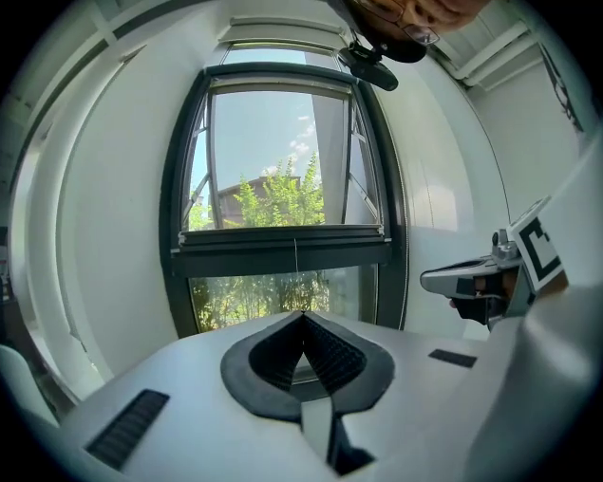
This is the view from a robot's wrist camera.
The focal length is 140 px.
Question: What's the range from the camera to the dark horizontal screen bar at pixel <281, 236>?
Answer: The dark horizontal screen bar at pixel <281, 236> is at a depth of 0.404m.

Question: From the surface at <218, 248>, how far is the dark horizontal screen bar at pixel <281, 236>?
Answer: The vector from the surface at <218, 248> to the dark horizontal screen bar at pixel <281, 236> has a length of 0.181m.

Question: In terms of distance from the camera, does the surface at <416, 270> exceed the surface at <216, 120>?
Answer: nope

